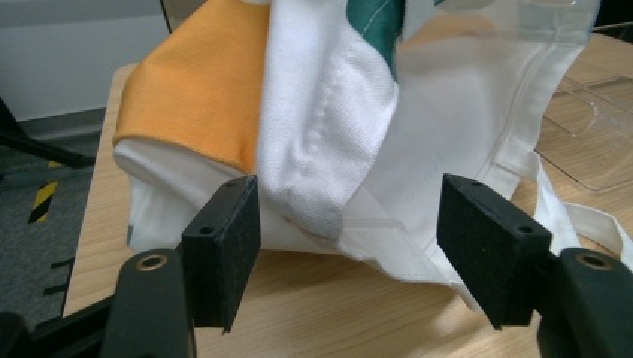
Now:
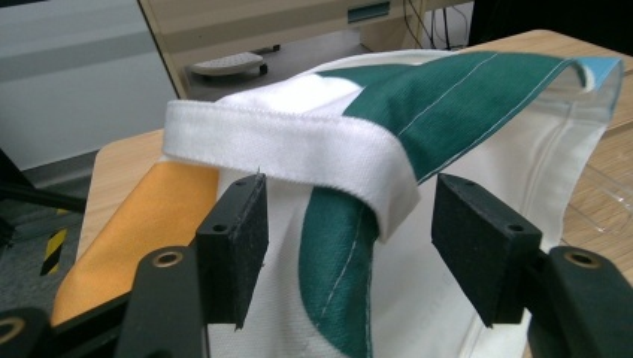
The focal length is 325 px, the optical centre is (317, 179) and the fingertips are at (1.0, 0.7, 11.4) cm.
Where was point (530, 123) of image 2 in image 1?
[519, 48]
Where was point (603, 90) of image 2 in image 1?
[583, 13]
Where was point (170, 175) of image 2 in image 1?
[225, 4]
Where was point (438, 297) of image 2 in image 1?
[432, 169]
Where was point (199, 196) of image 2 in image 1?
[247, 26]
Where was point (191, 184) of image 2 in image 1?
[242, 15]
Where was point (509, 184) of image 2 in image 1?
[499, 99]
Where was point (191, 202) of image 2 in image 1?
[240, 30]
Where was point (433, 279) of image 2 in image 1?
[428, 154]
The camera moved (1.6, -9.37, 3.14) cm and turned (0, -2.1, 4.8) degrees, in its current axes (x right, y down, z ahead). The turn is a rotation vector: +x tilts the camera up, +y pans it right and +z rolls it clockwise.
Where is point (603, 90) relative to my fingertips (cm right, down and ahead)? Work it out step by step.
Same point in image 1: (583, 13)
Lens distortion: small
With the camera's turn undone = (583, 13) rotated by (0, 2.1, -4.8) degrees = (588, -15)
Disparity in y = -15 - 90 = -105 px
Pixels from centre = -15 - 179 = -194 px
Depth = (focal length * move down - pixels from centre * move ahead) / disparity = (325 * (-9.37) - (-194) * 3.14) / (-105) = (-3045.25 - (-609.16)) / (-105) = -2436.09 / (-105) = 23.2 cm
Right of the camera ~ 20.7 cm
Down from the camera ~ -6.4 cm
Offset = (right, down, depth) - fingertips = (20.7, -6.4, 23.2) - (1.0, 0.7, 11.4) = (19.7, -7.1, 11.8) cm
Between the fingers? no
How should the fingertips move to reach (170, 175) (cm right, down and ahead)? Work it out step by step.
Same point in image 1: (225, 4)
Lens distortion: small
With the camera's turn undone = (225, 4) rotated by (0, 2.1, -4.8) degrees = (224, 14)
Disparity in y = 14 - 175 = -161 px
Pixels from centre = 14 - 179 = -165 px
Depth = (focal length * move down - pixels from centre * move ahead) / disparity = (325 * (-9.37) - (-165) * 3.14) / (-161) = (-3045.25 - (-518.1)) / (-161) = -2527.15 / (-161) = 15.7 cm
Right of the camera = (x - centre x) * depth / focal length = (170 - 317) * 15.7 / 325 = -7.1 cm
Down from the camera = (y - centre y) * depth / focal length = (175 - 179) * 15.7 / 325 = -0.2 cm
Offset = (right, down, depth) - fingertips = (-7.1, -0.2, 15.7) - (1.0, 0.7, 11.4) = (-8.1, -0.9, 4.3) cm
Between the fingers? no
